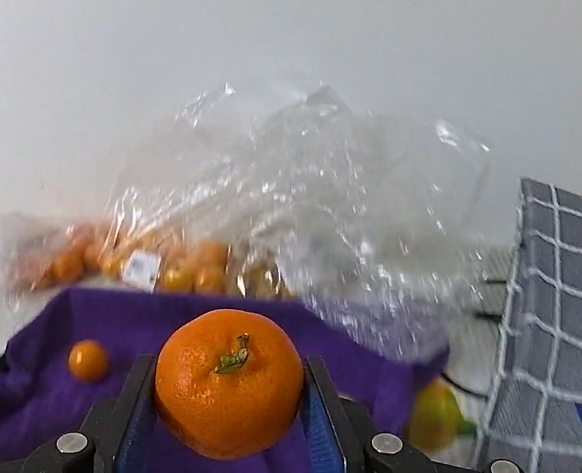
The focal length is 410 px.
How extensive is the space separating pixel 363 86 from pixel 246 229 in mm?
202

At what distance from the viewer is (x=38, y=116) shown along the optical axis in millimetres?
488

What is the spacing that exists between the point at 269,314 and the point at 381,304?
9.2 centimetres

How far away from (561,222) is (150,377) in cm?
35.0

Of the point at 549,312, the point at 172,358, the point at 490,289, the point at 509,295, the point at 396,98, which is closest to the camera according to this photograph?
the point at 172,358

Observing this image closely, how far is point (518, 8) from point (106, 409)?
0.496 meters

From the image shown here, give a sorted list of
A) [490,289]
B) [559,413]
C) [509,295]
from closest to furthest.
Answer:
[559,413]
[509,295]
[490,289]

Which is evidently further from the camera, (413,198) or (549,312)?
(413,198)

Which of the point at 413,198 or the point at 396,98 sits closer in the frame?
the point at 413,198

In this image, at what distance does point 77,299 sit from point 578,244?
1.557 ft

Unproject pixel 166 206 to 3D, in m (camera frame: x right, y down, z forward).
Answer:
(-0.141, -0.035, 0.448)

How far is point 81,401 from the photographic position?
27.7cm

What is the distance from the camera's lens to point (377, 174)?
0.347m

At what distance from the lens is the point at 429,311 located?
28.0 centimetres

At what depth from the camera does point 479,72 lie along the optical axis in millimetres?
390

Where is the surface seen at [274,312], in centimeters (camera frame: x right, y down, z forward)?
(-1.3, 6.2, 32.9)

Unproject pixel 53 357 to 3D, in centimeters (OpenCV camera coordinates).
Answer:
(-21.9, 11.3, 32.1)

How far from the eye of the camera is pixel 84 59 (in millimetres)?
444

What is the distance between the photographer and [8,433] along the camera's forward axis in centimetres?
23.9

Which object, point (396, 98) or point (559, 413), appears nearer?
point (559, 413)

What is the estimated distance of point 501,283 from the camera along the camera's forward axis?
0.351 m

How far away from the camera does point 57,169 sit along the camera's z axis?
523mm

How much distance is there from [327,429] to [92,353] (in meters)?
0.276
